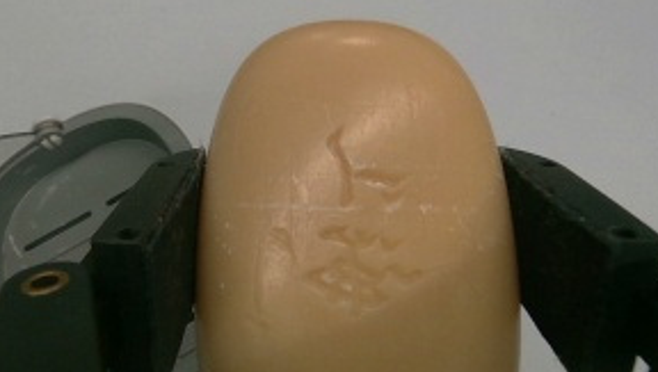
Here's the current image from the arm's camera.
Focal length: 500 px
<question>From the viewpoint of this shot, is the grey plastic soap dish located at x=19, y=190 under 37 centimeters away? Return a boolean.</question>
<answer>True</answer>
<question>Estimate how far from the lens the spot at x=122, y=268 is. Measure in centimeters.</question>
<answer>7</answer>
<question>I want to know how far the spot at x=421, y=270 is from the spot at x=119, y=96. Measure in centimeters.</question>
<answer>20</answer>
<question>Determine whether the spot at x=119, y=96 is positioned at a distance of less than 40 centimeters from the camera. Return a boolean.</question>
<answer>True</answer>
<question>the spot at x=643, y=318 further than 3.5 centimeters from cam
Return a boolean.</question>
<answer>True</answer>
